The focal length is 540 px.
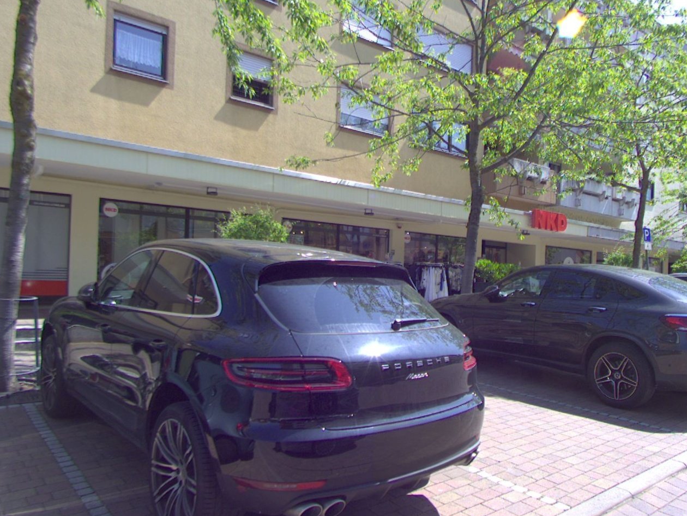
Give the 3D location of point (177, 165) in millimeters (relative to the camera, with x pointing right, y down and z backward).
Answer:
(-3243, -1731, -10833)

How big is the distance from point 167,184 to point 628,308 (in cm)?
954

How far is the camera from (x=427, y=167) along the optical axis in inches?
704

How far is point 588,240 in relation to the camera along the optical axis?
23956 mm

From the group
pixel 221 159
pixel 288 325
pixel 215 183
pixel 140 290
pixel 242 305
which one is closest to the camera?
pixel 242 305

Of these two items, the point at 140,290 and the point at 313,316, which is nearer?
the point at 313,316

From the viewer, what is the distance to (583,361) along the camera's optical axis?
21.1 ft

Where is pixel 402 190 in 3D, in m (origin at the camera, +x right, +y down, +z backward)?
(1.88, -2.04, -17.19)

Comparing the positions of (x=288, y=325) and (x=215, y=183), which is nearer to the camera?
(x=288, y=325)

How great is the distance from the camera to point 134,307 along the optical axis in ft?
12.6

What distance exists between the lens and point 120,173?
11006mm

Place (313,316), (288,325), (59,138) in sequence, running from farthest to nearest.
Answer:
(59,138) > (313,316) > (288,325)

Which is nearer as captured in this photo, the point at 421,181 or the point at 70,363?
the point at 70,363

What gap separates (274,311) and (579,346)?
4.96m

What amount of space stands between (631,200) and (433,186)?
12.4 m

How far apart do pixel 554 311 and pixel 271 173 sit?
719 centimetres

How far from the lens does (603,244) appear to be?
24.8 m

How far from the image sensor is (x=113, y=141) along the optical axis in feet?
33.1

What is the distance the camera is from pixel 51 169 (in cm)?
1089

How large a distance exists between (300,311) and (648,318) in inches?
176

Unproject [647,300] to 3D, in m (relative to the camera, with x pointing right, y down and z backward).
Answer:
(3.44, 0.45, -5.95)

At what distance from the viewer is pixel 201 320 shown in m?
3.03

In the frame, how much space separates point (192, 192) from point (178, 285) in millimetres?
10103
